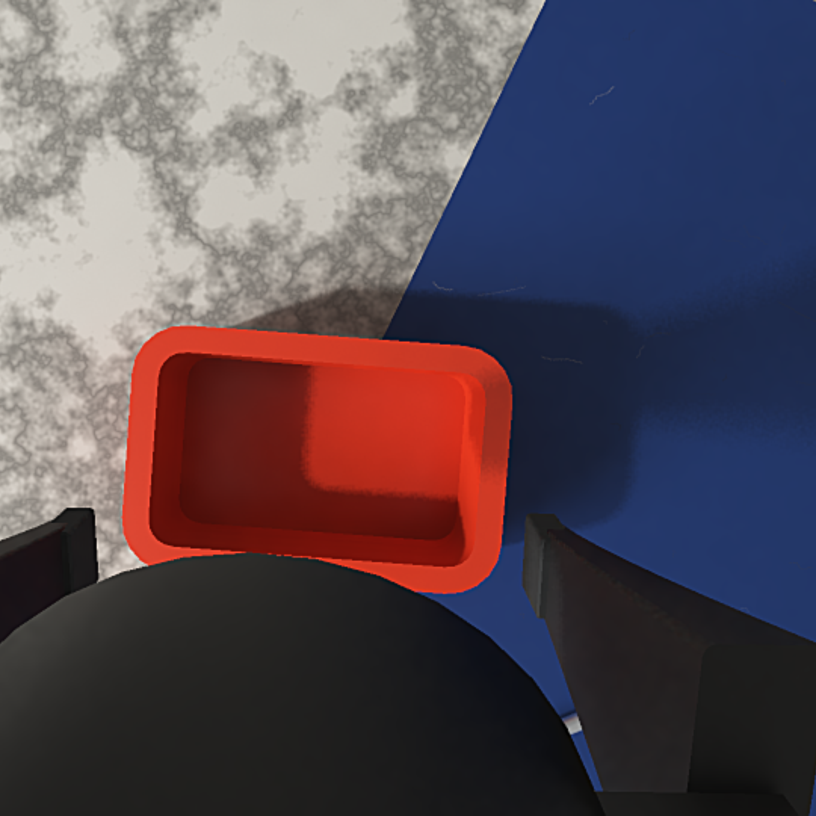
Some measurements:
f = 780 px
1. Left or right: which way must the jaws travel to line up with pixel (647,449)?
right
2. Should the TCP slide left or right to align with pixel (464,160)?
right
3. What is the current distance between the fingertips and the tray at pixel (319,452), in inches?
3.9 inches
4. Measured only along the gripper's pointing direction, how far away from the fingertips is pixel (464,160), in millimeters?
122 millimeters
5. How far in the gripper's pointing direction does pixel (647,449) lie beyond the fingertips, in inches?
4.1 inches
